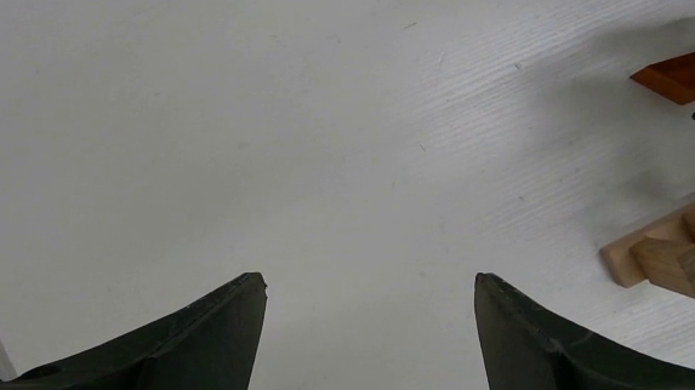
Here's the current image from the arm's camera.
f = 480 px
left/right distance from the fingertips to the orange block right: 7.8 inches
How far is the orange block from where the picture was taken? 11.8 inches
